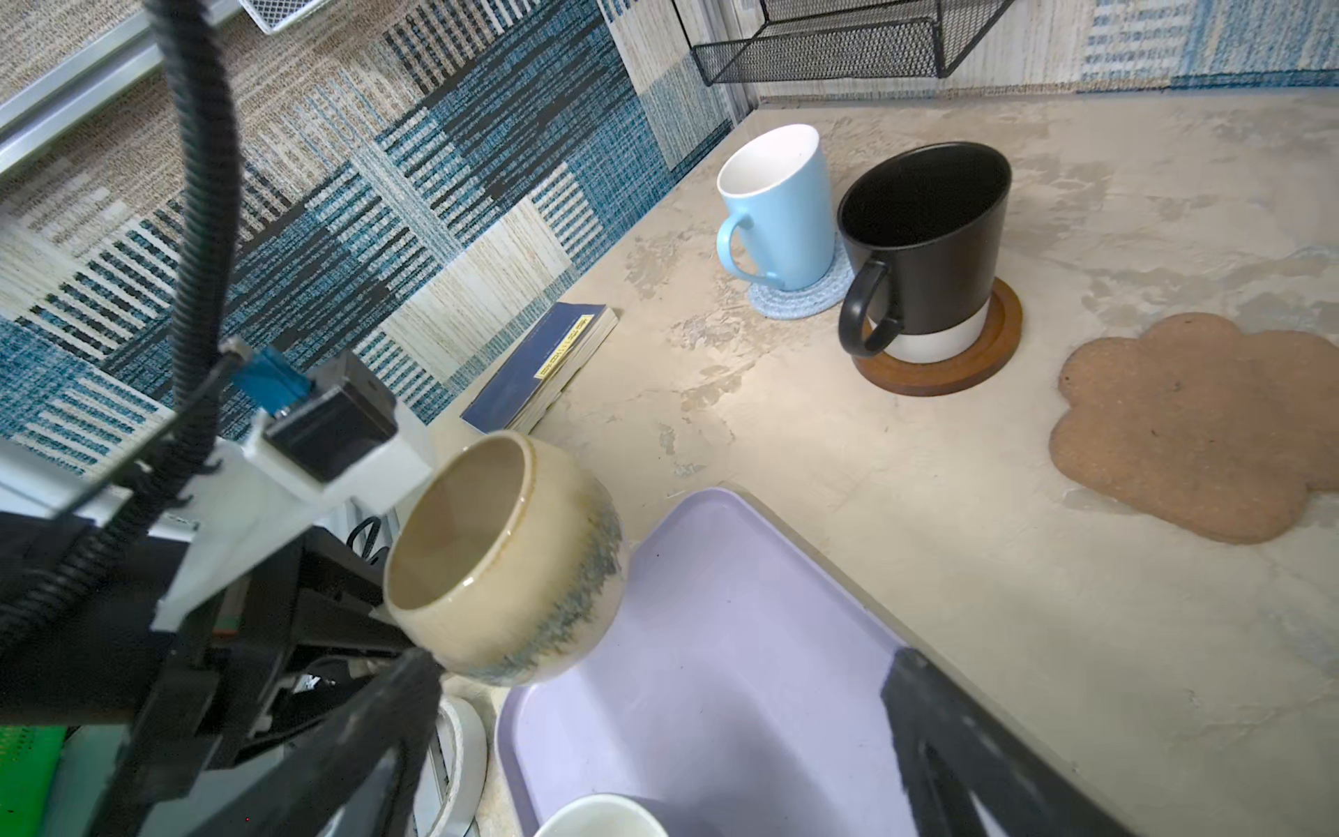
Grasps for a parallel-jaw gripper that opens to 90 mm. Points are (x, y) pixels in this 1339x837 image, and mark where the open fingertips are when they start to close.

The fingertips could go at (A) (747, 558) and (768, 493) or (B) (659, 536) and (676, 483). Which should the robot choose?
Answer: A

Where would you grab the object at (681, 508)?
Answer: [[753, 559], [770, 497]]

